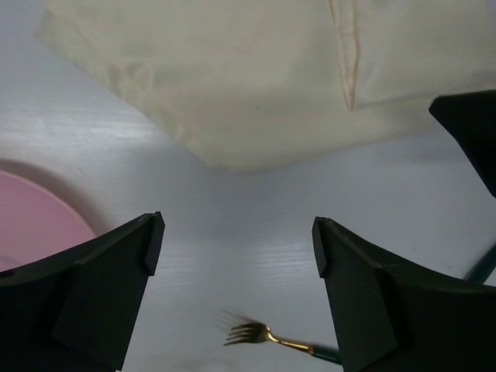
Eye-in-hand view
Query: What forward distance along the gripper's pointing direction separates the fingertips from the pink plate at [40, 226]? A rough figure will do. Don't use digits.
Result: forty-eight millimetres
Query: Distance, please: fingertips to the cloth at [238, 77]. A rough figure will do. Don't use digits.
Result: one hundred fifty-six millimetres
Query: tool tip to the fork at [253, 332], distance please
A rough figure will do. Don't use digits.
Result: two hundred eleven millimetres
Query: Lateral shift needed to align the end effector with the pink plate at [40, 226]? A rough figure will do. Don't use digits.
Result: one hundred sixty-two millimetres to the left
